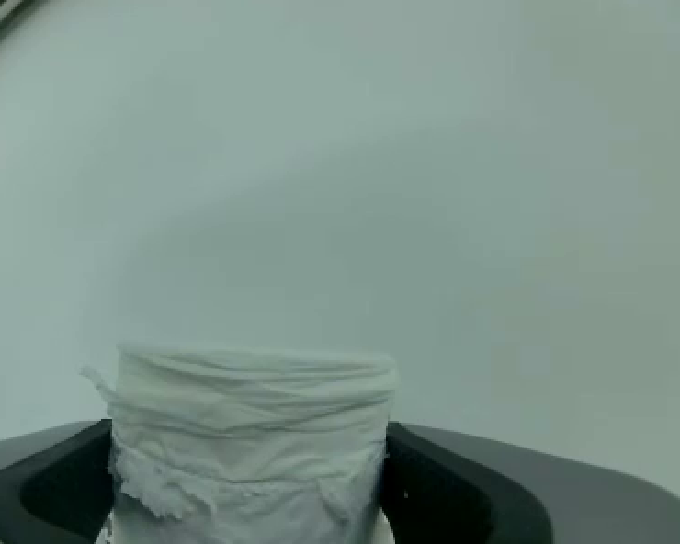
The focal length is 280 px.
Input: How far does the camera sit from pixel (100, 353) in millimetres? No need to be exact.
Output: 177 millimeters
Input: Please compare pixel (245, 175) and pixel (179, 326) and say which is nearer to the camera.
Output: Pixel (179, 326)
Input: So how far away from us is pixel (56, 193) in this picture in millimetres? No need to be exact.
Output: 208 millimeters
